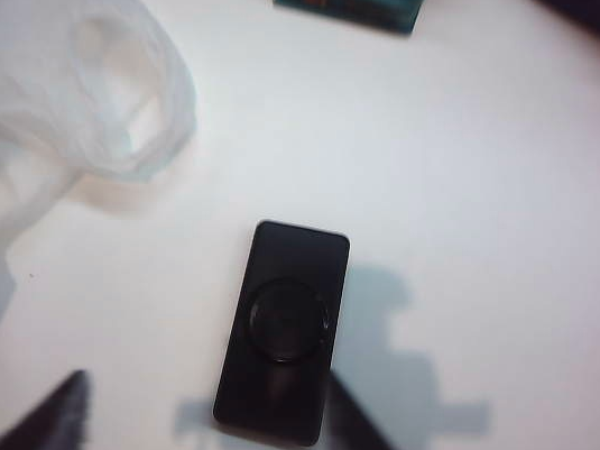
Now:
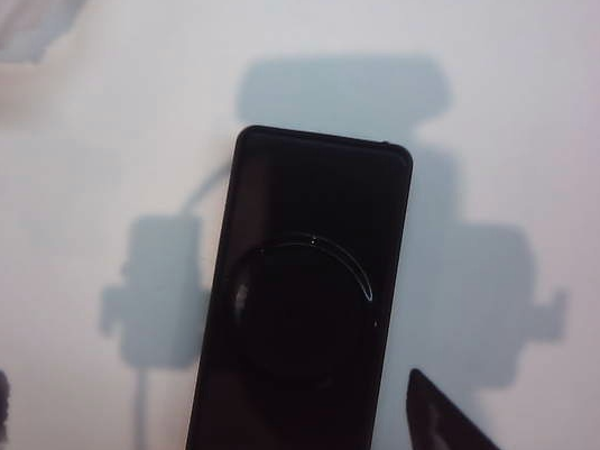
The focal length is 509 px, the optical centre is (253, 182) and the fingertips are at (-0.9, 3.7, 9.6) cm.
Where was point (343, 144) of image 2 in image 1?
[313, 232]
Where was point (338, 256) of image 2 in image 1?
[309, 291]
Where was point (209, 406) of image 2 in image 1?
[232, 374]
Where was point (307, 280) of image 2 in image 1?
[291, 302]
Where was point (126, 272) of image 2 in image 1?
[189, 305]
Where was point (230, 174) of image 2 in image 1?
[251, 244]
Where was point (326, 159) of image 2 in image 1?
[304, 238]
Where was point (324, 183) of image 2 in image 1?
[302, 251]
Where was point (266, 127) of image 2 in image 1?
[272, 221]
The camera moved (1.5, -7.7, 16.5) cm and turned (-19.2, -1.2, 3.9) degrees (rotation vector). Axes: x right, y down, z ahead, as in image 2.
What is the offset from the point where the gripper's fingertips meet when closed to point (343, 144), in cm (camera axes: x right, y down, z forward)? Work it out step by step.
Match in image 1: (313, 232)
Lens distortion: small
Corrected for the turn = (313, 232) rotated by (19.2, 1.2, -3.9) degrees = (323, 54)
Disparity in y = 54 - 144 = -90 px
Pixels from centre = 54 - 182 = -128 px
Depth = (focal length × move down - pixels from centre × move ahead) / disparity = (509 × (-7.7) - (-128) × 16.5) / (-90) = (-3919.3 - (-2112)) / (-90) = -1807.3 / (-90) = 20.1 cm
Right of the camera = (x - centre x) × depth / focal length = (343 - 253) × 20.1 / 509 = 3.6 cm
Down from the camera = (y - centre y) × depth / focal length = (144 - 182) × 20.1 / 509 = -1.5 cm
Offset = (right, down, depth) - fingertips = (3.6, -1.5, 20.1) - (-0.9, 3.7, 9.6) = (4.5, -5.2, 10.5) cm
Would closing now pinch that exact spot? no
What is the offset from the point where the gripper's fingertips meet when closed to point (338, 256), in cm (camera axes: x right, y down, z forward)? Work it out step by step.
Match in image 1: (309, 291)
Lens distortion: small
Corrected for the turn = (309, 291) rotated by (19.2, 1.2, -3.9) degrees = (320, 114)
Disparity in y = 114 - 256 = -142 px
Pixels from centre = 114 - 182 = -68 px
Depth = (focal length × move down - pixels from centre × move ahead) / disparity = (509 × (-7.7) - (-68) × 16.5) / (-142) = (-3919.3 - (-1122)) / (-142) = -2797.3 / (-142) = 19.7 cm
Right of the camera = (x - centre x) × depth / focal length = (338 - 253) × 19.7 / 509 = 3.3 cm
Down from the camera = (y - centre y) × depth / focal length = (256 - 182) × 19.7 / 509 = 2.9 cm
Offset = (right, down, depth) - fingertips = (3.3, 2.9, 19.7) - (-0.9, 3.7, 9.6) = (4.2, -0.8, 10.1) cm
Would closing now pinch that exact spot? no
